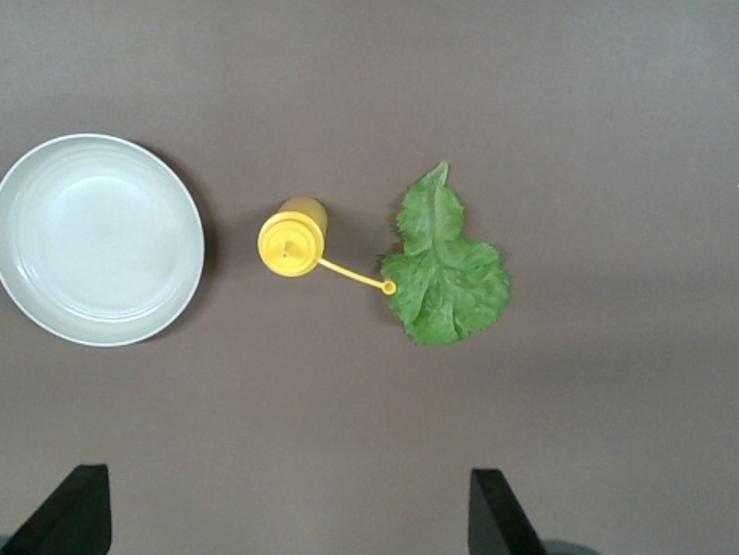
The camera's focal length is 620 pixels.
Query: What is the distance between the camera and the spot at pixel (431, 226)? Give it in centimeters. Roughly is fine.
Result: 57cm
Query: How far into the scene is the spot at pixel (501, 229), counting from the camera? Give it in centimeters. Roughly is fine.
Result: 59cm
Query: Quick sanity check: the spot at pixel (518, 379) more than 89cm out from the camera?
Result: No
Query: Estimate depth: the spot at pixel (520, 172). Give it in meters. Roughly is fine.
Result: 0.58m
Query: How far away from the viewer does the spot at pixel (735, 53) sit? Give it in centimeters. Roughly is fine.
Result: 56cm
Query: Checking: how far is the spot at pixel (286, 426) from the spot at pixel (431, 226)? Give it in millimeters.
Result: 249mm
